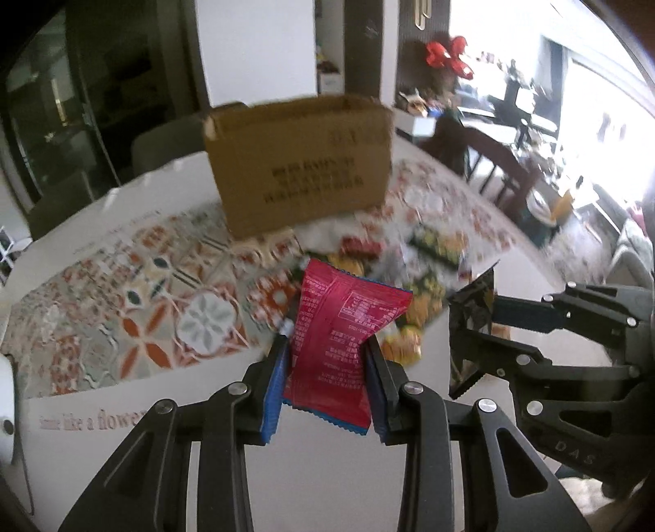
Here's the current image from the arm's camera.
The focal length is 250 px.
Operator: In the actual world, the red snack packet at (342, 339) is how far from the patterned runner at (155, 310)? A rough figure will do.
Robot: about 0.27 m
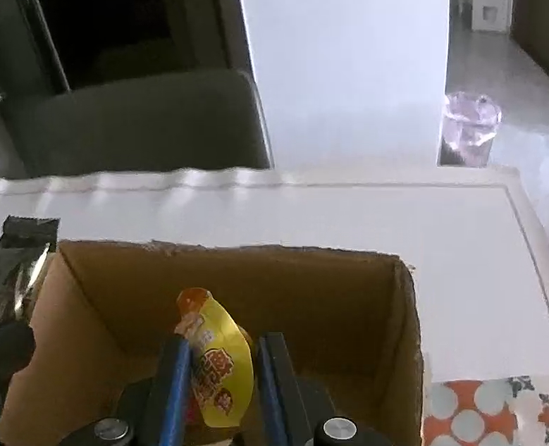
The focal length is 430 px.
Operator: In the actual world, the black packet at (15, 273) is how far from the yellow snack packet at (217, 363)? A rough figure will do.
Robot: about 0.09 m
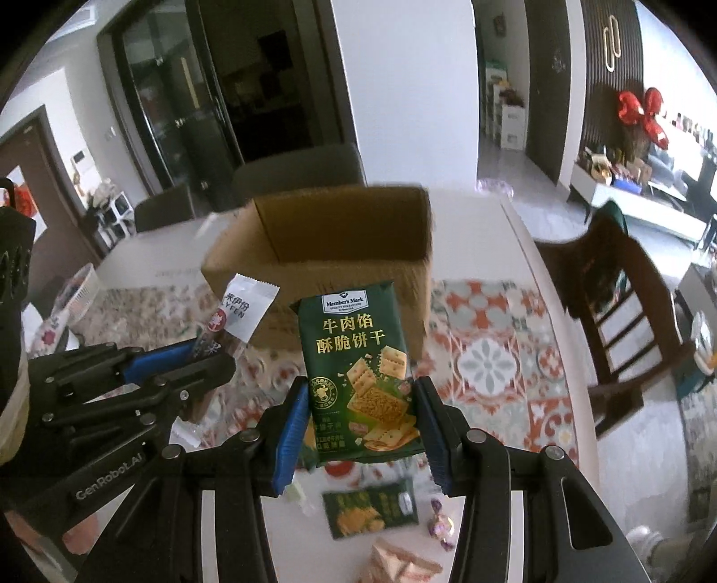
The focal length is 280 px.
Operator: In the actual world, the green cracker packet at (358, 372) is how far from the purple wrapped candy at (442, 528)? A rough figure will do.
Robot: about 0.20 m
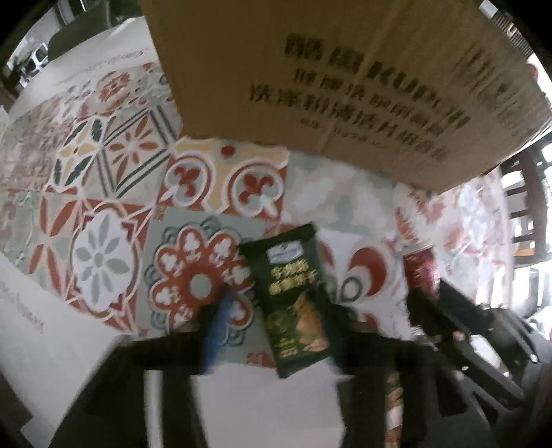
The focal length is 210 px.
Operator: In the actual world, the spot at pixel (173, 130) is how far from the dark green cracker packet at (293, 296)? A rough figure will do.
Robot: about 0.16 m
